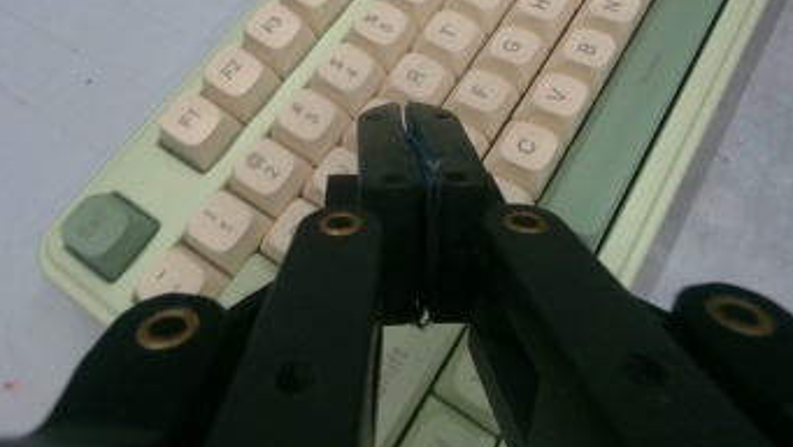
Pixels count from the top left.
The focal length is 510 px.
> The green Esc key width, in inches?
It's about 0.8 in across.
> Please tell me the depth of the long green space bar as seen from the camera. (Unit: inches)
Maybe 5.5 in.
